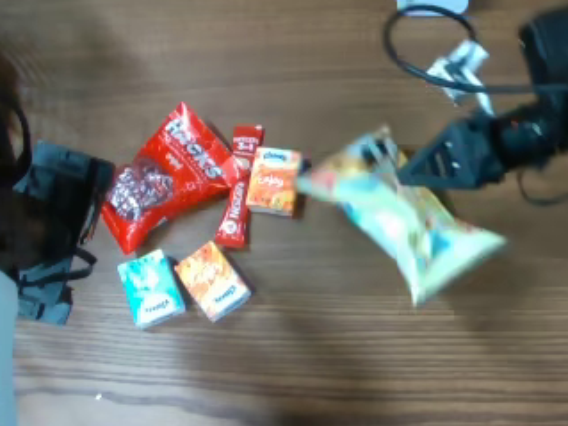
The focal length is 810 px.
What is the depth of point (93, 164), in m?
0.658
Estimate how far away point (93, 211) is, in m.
0.644
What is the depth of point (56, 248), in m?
0.603
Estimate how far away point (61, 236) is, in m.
0.609
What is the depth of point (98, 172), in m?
0.658
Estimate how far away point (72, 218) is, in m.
0.637
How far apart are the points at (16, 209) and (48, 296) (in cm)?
15.1
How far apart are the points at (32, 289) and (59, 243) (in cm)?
5.7
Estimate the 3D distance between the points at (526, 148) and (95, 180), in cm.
38.2
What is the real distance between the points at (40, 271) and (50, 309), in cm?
4.1
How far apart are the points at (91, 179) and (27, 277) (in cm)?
9.1
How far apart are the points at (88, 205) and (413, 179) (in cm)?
30.4
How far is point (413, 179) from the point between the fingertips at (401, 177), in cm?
1.4
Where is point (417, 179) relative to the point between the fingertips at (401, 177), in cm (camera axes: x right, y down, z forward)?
1.6, 0.2, -0.8
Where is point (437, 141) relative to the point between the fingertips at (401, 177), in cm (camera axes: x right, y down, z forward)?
3.4, -3.3, -1.9
